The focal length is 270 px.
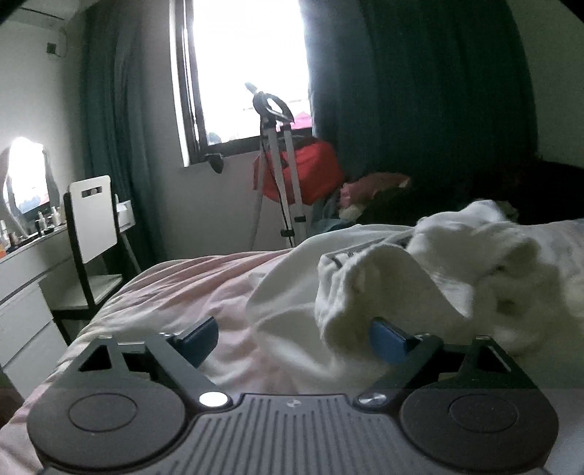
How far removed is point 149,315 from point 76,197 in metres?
0.961

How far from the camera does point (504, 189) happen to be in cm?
110.9

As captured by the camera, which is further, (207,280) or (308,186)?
(308,186)

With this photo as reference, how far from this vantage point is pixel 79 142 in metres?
1.355

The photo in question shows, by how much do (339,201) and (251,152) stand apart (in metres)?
0.599

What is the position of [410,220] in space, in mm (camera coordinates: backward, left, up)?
(-1008, -462, 135)

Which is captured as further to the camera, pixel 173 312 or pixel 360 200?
pixel 360 200

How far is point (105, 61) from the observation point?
3.818 feet

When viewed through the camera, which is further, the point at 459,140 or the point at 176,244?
the point at 176,244

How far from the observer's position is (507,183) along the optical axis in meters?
1.105

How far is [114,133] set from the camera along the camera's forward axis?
1381mm

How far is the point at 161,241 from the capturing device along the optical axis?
5.640 ft

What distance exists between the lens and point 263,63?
1408 millimetres

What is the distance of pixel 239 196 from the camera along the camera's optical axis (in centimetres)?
158.6

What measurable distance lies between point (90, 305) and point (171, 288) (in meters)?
0.931

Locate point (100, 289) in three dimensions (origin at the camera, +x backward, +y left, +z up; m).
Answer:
(-1.134, 0.994, -0.177)

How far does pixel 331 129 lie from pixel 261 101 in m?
0.548

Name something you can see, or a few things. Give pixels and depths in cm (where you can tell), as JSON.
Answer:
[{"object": "pink bed", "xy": [190, 289], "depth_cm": 41.0}, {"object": "crumpled white garment", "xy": [420, 278]}]
